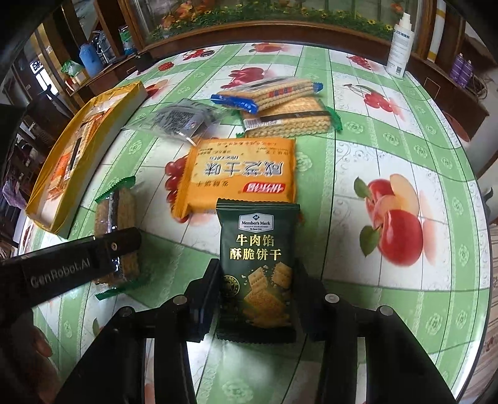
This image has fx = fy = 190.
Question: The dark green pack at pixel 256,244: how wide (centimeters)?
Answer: 4 centimeters.

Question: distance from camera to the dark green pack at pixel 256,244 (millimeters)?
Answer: 109 millimeters.

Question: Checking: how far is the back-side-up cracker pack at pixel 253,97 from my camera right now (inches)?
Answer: 6 inches.

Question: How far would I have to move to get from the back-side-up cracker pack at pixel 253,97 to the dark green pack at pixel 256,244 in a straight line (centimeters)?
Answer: 12 centimeters.

